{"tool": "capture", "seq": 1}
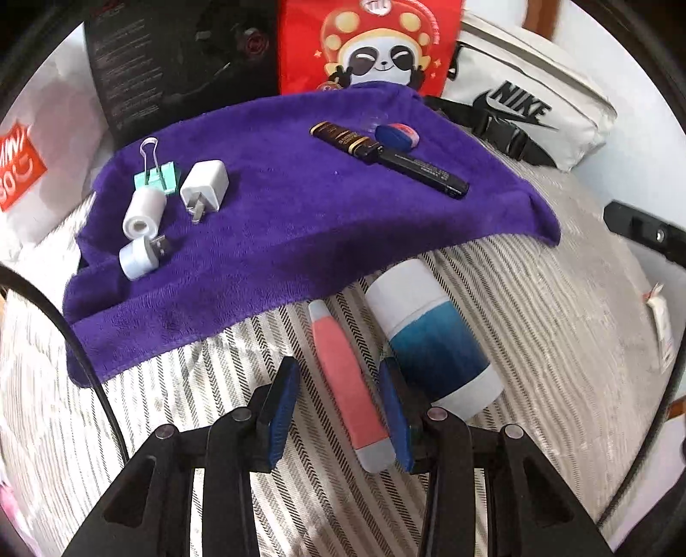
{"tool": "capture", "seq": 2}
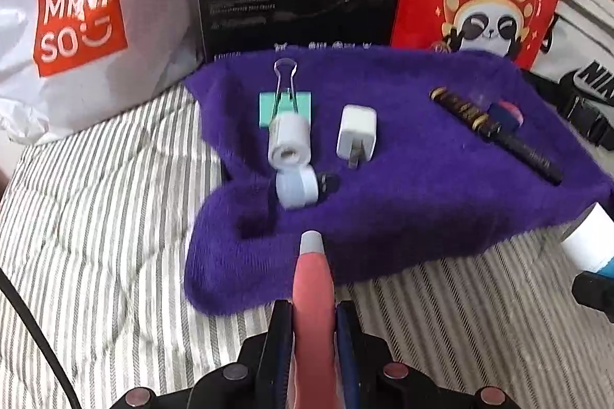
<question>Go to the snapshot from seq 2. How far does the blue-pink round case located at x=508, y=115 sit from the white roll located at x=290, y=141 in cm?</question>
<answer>22.4</answer>
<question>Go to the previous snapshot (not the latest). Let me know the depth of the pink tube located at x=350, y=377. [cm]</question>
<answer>11.6</answer>
